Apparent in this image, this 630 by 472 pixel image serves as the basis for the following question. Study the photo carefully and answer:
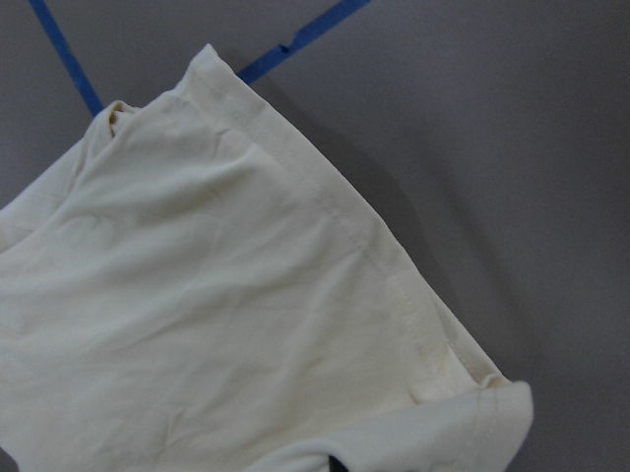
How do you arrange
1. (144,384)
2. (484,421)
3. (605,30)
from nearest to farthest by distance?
(484,421), (605,30), (144,384)

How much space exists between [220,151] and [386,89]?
0.337ft

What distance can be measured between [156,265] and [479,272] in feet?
0.639

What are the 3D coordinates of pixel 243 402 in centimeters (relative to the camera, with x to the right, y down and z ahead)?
(-4.5, 10.3, 27.9)

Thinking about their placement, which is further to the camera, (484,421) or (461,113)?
(461,113)

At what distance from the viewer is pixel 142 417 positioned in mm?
292

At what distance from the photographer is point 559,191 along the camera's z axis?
9.63 inches

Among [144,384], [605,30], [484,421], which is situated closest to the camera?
[484,421]

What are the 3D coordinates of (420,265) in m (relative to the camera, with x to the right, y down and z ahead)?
(0.060, 0.018, 0.261)

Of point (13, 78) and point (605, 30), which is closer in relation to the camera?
point (605, 30)

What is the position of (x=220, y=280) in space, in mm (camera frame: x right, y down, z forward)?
(-58, 28, 276)

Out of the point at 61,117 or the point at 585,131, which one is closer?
the point at 585,131

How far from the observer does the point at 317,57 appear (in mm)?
267

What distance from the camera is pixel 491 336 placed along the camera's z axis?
0.256 meters

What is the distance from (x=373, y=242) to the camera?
0.253 metres

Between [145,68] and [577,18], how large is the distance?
25.1 cm

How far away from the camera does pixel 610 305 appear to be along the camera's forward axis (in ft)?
0.794

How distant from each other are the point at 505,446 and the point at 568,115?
6.72 inches

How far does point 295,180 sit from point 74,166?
15.1cm

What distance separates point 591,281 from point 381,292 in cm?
11.1

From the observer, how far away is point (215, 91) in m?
0.271

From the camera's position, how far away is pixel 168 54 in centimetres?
28.5

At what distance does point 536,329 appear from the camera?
9.87 inches
